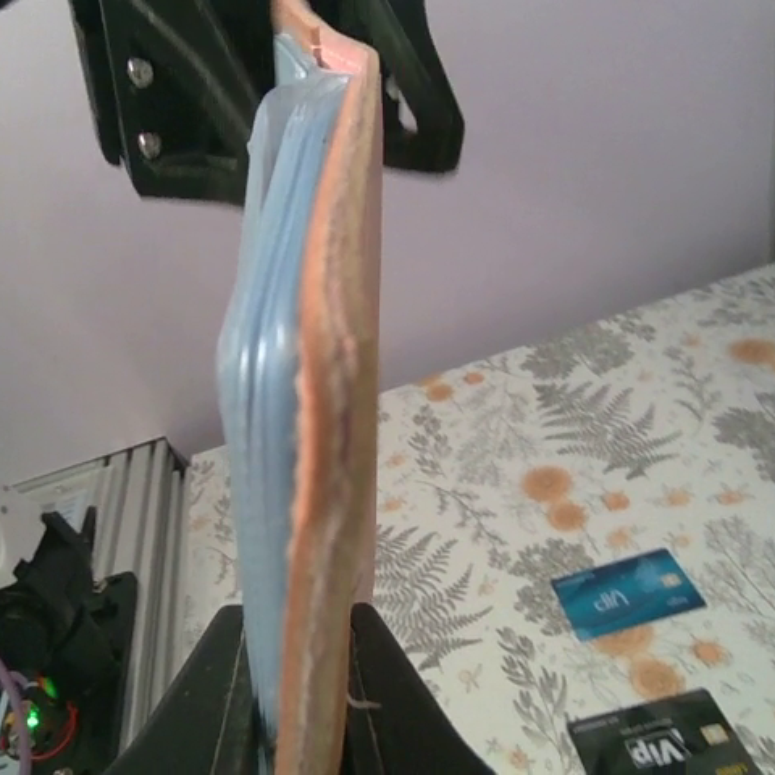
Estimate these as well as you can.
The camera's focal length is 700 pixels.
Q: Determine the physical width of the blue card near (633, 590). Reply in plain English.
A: The blue card near (633, 590): about 4.7 centimetres.
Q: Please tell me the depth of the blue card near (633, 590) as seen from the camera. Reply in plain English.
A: 47.6 centimetres from the camera.
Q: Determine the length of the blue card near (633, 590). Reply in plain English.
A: Best guess, 8.4 centimetres.
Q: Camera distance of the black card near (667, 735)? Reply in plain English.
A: About 39.6 centimetres.
